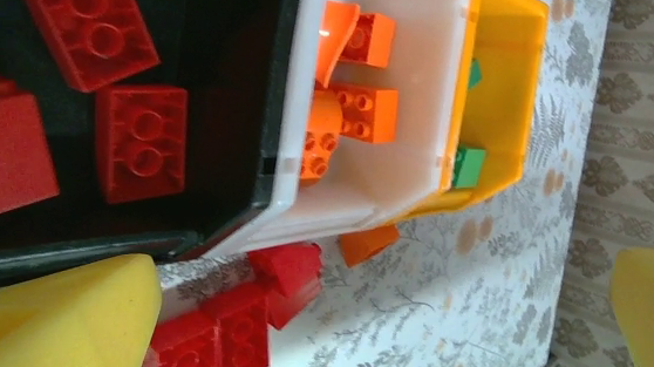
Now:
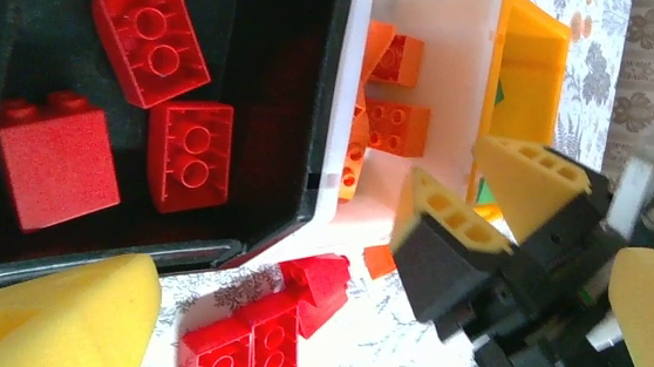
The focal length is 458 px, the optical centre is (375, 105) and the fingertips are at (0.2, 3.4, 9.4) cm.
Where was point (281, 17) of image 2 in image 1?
out of view
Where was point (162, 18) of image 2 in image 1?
out of view
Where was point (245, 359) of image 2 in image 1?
[211, 353]
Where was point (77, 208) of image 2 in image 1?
[9, 200]
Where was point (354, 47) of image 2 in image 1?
[310, 23]
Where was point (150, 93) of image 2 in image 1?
[92, 76]
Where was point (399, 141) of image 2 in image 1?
[365, 127]
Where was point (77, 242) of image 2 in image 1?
[9, 237]
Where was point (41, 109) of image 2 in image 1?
out of view
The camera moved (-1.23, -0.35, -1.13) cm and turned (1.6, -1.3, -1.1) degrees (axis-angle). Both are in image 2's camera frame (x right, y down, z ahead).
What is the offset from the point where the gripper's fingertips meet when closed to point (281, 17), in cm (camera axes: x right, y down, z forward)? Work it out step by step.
In image 1: out of view, so can't triangulate
Estimated depth ≈ 20.8 cm
Right of the camera = (x - centre x) · depth / focal length = (281 - 375) · 20.8 / 458 = -4.3 cm
Down from the camera = (y - centre y) · depth / focal length = (17 - 105) · 20.8 / 458 = -4.0 cm
From the fingertips = (right, down, depth) - fingertips = (-4.3, -4.0, 20.8) - (0.2, 3.4, 9.4) = (-4.5, -7.4, 11.4) cm
Between the fingers? no
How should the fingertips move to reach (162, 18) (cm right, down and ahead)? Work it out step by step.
In image 1: out of view, so can't triangulate
Estimated depth ≈ 18.9 cm
Right of the camera = (x - centre x) · depth / focal length = (162 - 375) · 18.9 / 458 = -8.8 cm
Down from the camera = (y - centre y) · depth / focal length = (18 - 105) · 18.9 / 458 = -3.6 cm
From the fingertips = (right, down, depth) - fingertips = (-8.8, -3.6, 18.9) - (0.2, 3.4, 9.4) = (-9.0, -7.0, 9.5) cm
Between the fingers? no
